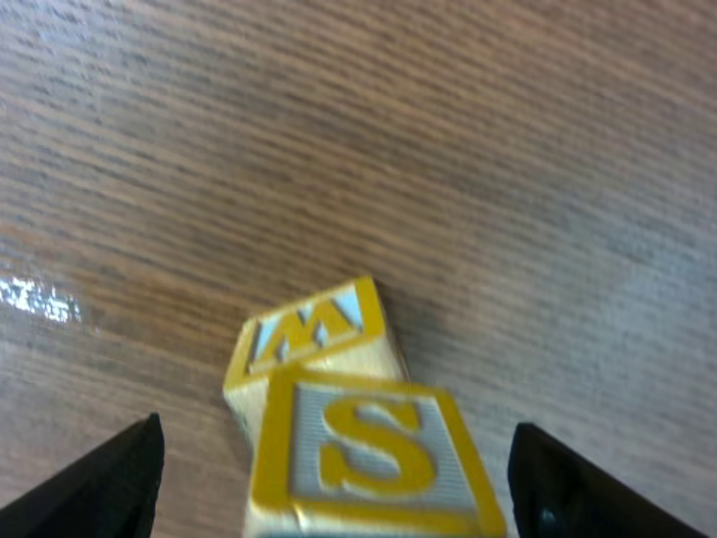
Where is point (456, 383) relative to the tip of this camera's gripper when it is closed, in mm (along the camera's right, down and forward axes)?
(28, -7, 22)

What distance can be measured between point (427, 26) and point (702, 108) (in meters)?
0.058

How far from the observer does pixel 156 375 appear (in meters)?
0.111

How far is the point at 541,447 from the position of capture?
8.3 centimetres

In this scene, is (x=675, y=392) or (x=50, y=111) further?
(x=675, y=392)

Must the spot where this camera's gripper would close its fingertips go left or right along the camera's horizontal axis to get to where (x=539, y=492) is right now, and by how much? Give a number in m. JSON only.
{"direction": "right", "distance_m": 0.035}

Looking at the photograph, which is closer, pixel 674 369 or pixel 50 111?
pixel 50 111

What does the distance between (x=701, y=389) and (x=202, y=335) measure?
0.396ft

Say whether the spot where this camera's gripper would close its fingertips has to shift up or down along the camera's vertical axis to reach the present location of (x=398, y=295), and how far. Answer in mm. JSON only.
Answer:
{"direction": "up", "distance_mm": 29}

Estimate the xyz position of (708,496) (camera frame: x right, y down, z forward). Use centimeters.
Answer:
(9.4, 6.1, 13.3)

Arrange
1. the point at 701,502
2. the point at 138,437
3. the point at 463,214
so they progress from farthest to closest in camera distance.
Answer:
the point at 701,502 → the point at 463,214 → the point at 138,437

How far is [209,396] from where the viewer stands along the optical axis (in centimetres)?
11.4

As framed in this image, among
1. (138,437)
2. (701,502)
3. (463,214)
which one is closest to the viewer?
(138,437)

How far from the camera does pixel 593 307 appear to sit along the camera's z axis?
11.2cm

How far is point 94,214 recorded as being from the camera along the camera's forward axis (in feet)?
0.322

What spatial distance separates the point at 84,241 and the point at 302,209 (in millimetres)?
47

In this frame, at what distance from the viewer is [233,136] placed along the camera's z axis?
0.095m

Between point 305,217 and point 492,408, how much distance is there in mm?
65

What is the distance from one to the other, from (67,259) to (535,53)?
104mm

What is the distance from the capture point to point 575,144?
10.0cm

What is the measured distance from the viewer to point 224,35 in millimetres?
89

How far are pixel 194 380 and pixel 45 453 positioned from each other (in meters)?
0.045

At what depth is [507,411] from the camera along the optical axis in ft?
0.395

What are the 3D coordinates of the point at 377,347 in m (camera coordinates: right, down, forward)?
(0.003, 0.013, 0.083)

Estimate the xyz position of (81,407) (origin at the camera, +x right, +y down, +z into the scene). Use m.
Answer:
(-0.067, 0.033, 0.113)

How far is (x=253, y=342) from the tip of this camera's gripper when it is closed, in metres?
0.026

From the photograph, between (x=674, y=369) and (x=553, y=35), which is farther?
(x=674, y=369)
